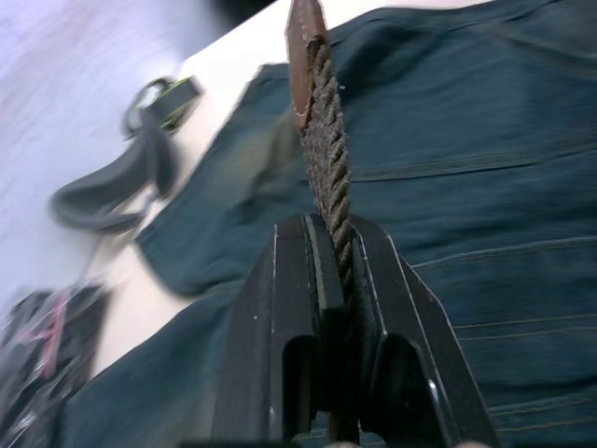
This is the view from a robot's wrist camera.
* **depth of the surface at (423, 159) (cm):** 25.5
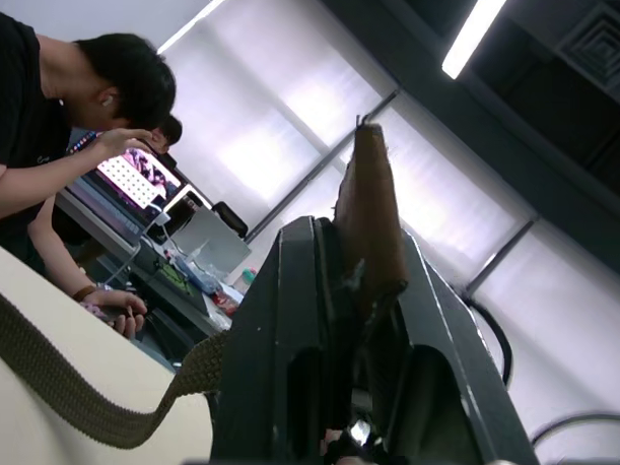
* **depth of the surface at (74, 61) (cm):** 90.0
